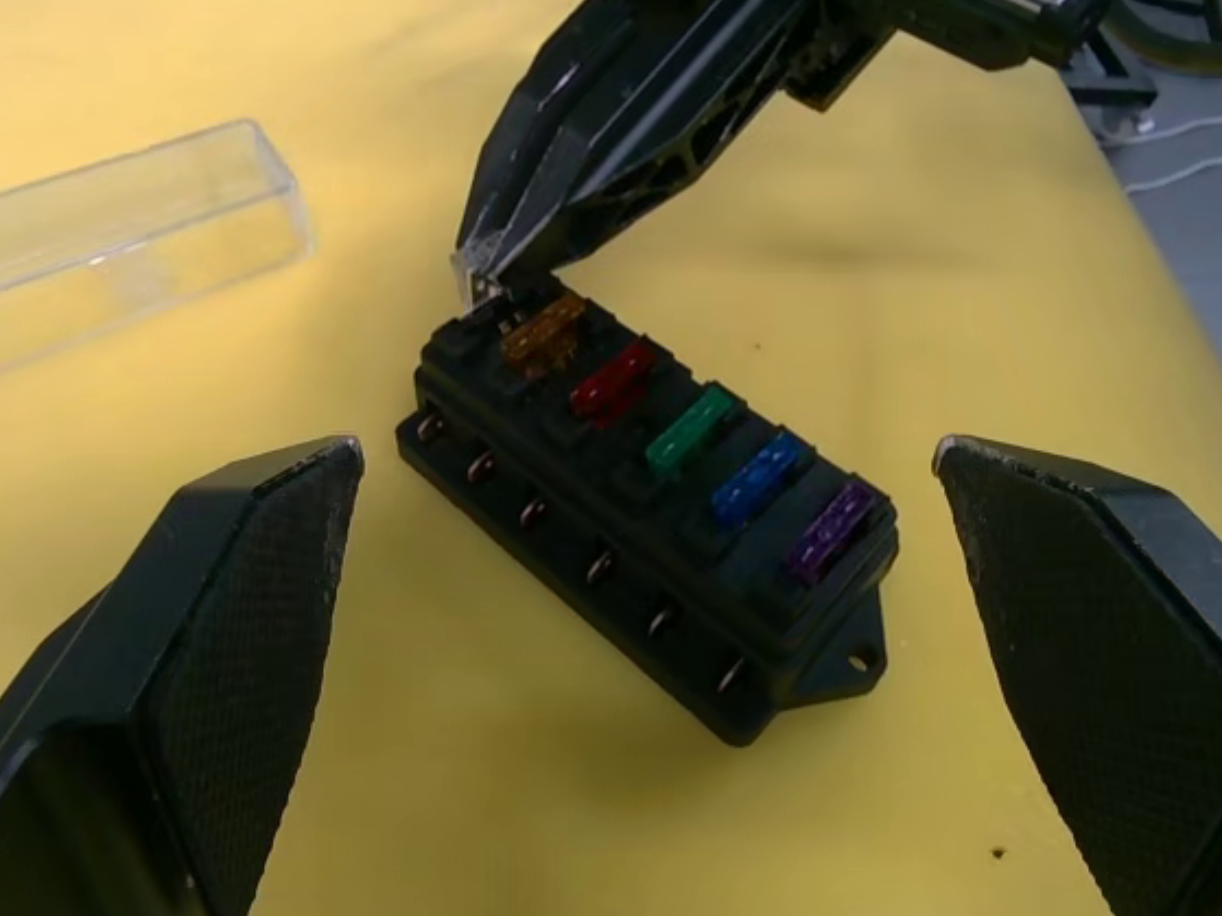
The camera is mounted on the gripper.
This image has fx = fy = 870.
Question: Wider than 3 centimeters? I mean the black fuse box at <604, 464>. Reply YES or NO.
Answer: YES.

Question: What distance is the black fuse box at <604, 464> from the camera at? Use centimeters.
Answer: Measured from the camera, the black fuse box at <604, 464> is 16.0 centimeters away.

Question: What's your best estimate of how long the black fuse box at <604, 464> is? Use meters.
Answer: The actual length of the black fuse box at <604, 464> is close to 0.105 meters.

